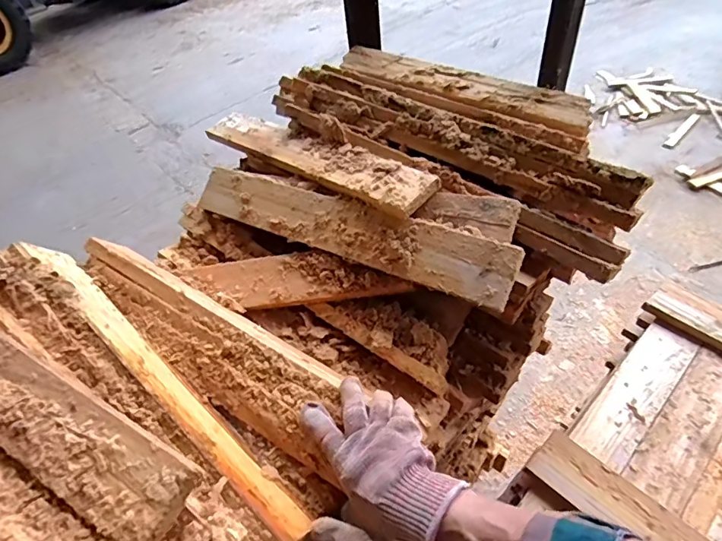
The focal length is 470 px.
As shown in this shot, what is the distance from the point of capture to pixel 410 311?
0.638 meters

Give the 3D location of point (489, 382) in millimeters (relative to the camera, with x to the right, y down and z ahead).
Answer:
(169, 147, 613)

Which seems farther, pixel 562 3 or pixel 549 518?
pixel 562 3

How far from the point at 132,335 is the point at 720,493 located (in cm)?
74.6

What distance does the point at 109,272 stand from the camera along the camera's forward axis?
0.616m

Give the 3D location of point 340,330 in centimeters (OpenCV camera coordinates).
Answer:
(-2.8, 7.9, 61.8)

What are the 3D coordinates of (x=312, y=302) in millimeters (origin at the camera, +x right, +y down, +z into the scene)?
(-65, 43, 629)

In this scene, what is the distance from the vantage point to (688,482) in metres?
0.594

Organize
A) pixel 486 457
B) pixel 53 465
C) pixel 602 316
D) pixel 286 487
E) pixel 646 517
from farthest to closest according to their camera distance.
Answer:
pixel 602 316, pixel 486 457, pixel 646 517, pixel 286 487, pixel 53 465

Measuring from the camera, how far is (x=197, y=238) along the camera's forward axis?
29.12 inches

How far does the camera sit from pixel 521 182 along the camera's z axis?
0.583 m

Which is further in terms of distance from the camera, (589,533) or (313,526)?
(313,526)

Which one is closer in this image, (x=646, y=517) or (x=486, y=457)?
(x=646, y=517)

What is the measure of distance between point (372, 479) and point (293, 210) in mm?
384

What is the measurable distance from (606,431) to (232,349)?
51.1cm

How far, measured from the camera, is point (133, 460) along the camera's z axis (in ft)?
1.243

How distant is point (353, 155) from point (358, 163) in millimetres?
24

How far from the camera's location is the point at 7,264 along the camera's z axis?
557 mm

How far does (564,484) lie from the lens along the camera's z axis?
0.584 m

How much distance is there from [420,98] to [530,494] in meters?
0.587

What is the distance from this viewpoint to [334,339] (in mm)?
615

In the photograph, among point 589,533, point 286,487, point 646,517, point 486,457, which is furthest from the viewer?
point 486,457

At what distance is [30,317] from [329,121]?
0.457 m
